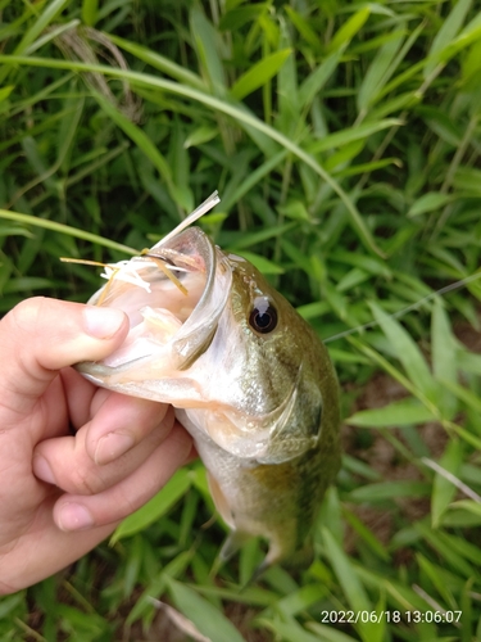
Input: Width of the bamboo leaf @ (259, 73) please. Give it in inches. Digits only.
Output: 0.8
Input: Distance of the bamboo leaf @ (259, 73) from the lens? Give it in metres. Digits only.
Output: 0.728
